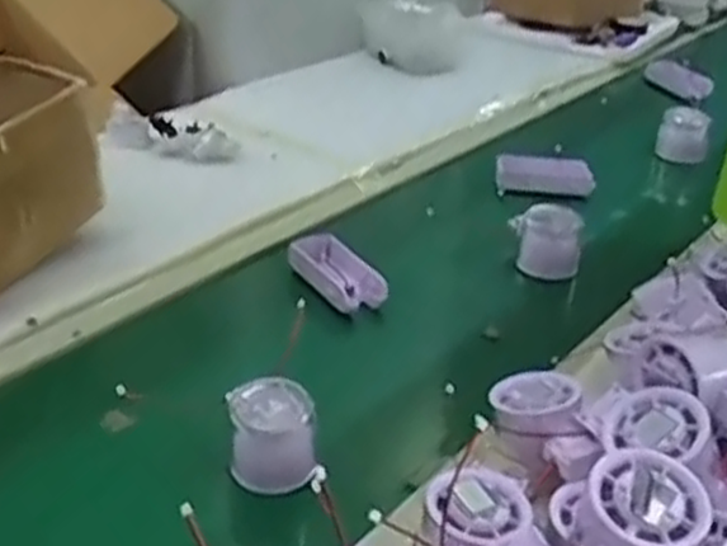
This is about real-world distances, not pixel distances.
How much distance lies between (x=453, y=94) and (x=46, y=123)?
813mm

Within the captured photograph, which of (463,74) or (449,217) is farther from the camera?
(463,74)

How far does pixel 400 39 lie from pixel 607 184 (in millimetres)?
394

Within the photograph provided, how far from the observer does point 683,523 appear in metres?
0.47

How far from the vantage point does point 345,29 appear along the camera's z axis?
1.44m

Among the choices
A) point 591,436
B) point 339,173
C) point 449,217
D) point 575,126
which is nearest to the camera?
point 591,436

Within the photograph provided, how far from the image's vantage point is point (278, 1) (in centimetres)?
140.0

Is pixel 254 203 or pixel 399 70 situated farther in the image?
pixel 399 70

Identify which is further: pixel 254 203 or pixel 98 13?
pixel 98 13

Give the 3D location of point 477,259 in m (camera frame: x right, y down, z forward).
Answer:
(0.110, -0.013, 0.928)

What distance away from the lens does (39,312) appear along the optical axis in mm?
782

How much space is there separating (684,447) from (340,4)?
104.0 cm

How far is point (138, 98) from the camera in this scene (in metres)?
1.33

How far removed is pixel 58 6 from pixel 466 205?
0.71 m

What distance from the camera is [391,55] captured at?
144.4cm

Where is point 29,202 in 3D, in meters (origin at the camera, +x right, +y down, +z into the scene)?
(-0.277, -0.059, 0.788)

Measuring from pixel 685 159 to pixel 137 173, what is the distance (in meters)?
0.65

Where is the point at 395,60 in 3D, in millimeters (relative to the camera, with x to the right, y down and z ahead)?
(48, -321, 1447)

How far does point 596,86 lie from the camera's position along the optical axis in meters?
1.31

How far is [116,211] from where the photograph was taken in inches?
43.60

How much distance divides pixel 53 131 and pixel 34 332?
0.543ft

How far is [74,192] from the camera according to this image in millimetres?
836

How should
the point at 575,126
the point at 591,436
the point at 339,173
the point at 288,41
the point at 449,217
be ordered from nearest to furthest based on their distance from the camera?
the point at 591,436
the point at 449,217
the point at 339,173
the point at 575,126
the point at 288,41
